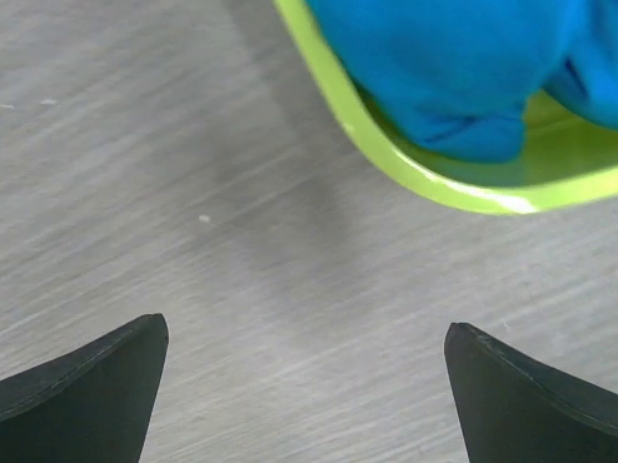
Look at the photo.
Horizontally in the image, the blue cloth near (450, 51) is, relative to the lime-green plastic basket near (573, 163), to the left.
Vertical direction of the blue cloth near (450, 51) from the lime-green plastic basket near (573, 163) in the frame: up
